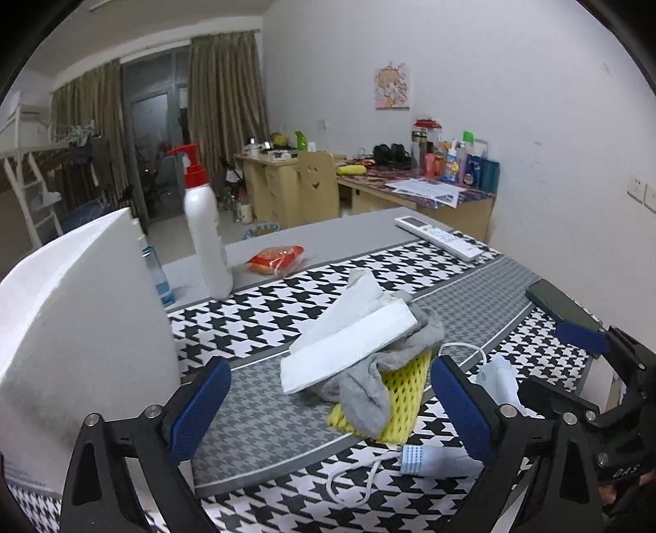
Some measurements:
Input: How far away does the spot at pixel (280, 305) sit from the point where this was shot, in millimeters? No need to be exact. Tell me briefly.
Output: Around 304 mm.
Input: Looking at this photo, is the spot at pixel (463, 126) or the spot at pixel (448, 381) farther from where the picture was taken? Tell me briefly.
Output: The spot at pixel (463, 126) is deeper.
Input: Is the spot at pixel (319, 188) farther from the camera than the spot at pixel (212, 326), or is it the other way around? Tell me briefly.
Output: Probably the spot at pixel (319, 188).
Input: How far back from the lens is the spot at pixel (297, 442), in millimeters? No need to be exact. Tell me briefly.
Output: The depth is 165 mm.
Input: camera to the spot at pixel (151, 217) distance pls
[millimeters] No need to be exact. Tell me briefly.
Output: About 3008 mm from the camera.
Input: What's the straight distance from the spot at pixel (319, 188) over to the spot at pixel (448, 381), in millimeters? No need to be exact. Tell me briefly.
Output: Around 1136 mm.
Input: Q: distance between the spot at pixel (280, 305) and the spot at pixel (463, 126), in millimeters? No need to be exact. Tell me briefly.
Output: ~1212 mm
